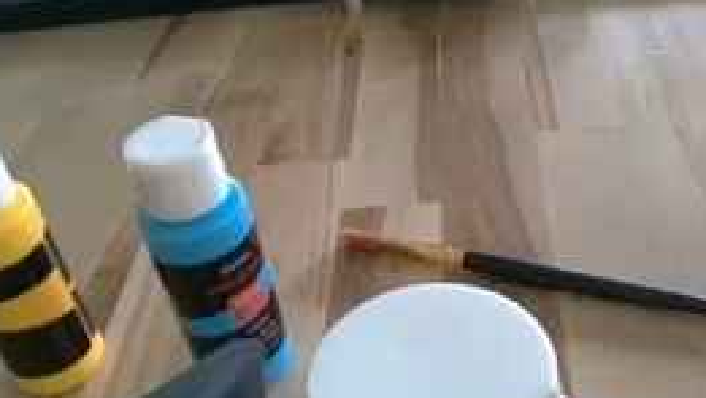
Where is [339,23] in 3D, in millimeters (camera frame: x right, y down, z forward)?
(-7, -106, 535)

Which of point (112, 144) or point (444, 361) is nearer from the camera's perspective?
point (444, 361)

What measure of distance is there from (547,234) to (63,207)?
22.6 centimetres

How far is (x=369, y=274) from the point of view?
0.349 meters

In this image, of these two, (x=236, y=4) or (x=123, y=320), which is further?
(x=236, y=4)

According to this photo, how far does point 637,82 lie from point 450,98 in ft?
0.308

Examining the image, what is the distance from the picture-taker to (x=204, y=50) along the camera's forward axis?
20.96 inches

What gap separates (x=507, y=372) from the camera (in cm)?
9.0

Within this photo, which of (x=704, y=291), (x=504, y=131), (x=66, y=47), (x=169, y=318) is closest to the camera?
(x=704, y=291)

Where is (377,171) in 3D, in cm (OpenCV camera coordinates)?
(1.2, -1.2, 40.4)

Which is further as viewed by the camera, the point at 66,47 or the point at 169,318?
the point at 66,47

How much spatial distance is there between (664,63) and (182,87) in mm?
261

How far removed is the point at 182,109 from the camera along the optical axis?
0.479m

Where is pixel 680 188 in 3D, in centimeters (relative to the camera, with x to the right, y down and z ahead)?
(13.8, -0.5, 36.0)

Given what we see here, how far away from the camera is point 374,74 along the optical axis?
0.476 meters

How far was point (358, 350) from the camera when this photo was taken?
95 mm

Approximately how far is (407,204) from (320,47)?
0.164 m

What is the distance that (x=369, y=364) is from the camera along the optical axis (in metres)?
0.093

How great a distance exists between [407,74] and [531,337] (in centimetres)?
38.7

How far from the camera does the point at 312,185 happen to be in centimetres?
40.5

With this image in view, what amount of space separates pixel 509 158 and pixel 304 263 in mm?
108

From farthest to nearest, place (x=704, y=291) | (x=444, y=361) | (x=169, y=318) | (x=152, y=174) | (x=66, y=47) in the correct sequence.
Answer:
(x=66, y=47), (x=169, y=318), (x=704, y=291), (x=152, y=174), (x=444, y=361)

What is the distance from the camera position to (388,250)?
35.9cm
